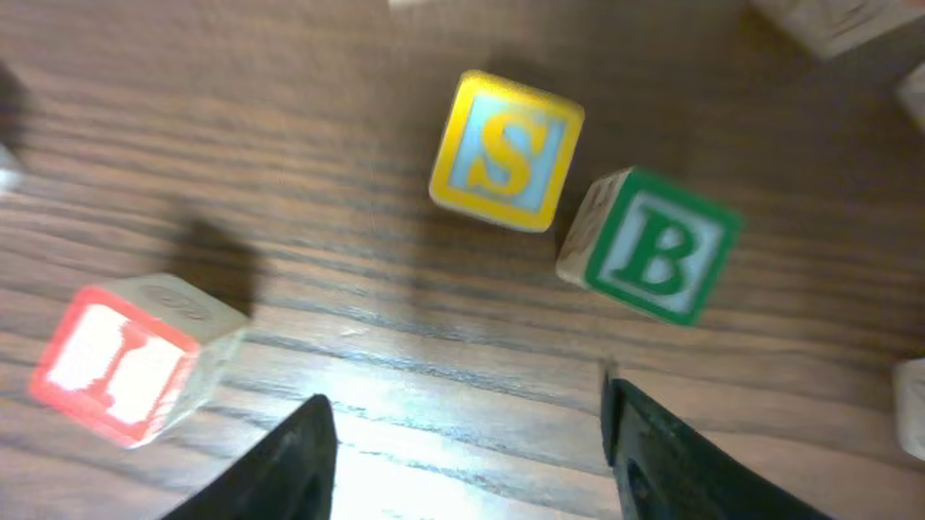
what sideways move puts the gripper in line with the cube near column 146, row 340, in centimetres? 7.4 centimetres to the left, roughly.
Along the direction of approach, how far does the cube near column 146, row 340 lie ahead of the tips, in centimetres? Still 2.0 centimetres.
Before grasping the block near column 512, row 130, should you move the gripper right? Yes.
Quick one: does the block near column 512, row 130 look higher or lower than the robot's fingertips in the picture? In the picture, the block near column 512, row 130 appears higher than the robot's fingertips.
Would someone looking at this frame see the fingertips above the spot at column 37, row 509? Yes.
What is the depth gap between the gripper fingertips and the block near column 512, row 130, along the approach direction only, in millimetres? Approx. 40 millimetres.
